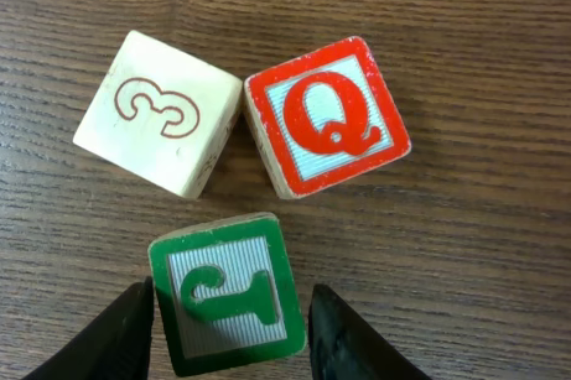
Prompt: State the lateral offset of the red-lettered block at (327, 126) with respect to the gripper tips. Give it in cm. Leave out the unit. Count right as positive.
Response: 2.2

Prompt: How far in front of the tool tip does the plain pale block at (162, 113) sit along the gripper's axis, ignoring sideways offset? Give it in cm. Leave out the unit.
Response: 1.5

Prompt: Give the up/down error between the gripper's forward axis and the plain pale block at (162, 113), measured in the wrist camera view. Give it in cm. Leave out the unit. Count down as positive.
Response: -4.2

